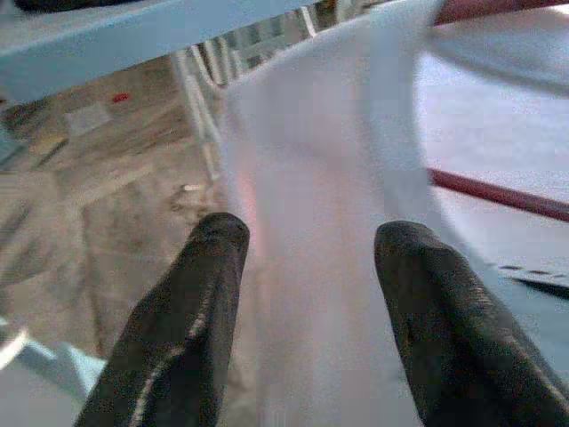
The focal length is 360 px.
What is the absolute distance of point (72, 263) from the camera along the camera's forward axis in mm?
1092

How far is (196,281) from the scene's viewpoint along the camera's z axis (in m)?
0.067

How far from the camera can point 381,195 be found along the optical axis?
0.446 ft

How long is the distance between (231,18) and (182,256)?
366 millimetres

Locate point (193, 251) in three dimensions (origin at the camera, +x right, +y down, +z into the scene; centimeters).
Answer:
(-2.0, 0.8, 7.8)

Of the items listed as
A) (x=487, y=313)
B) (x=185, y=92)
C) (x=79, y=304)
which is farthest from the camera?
(x=79, y=304)

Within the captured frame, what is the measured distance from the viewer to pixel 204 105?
0.832m

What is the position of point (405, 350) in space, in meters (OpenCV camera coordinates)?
(0.026, 0.031, 0.079)

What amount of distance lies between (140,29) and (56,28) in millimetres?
79

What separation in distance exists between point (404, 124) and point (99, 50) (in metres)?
0.331

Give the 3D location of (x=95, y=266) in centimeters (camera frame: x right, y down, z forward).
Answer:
(-57.1, 16.1, 107.1)

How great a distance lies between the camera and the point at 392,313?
91 millimetres

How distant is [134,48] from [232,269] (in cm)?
35.2

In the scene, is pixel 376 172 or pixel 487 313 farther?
pixel 376 172

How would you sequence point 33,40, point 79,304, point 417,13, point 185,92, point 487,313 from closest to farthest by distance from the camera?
point 487,313, point 417,13, point 33,40, point 185,92, point 79,304

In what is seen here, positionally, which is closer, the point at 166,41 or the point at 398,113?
the point at 398,113

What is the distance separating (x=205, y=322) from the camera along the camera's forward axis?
0.198 feet

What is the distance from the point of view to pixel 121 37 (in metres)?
0.344

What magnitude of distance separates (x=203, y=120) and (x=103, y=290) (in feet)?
1.858

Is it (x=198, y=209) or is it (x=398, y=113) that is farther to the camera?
(x=198, y=209)

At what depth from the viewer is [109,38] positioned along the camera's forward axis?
0.342 metres

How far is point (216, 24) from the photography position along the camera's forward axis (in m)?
0.371
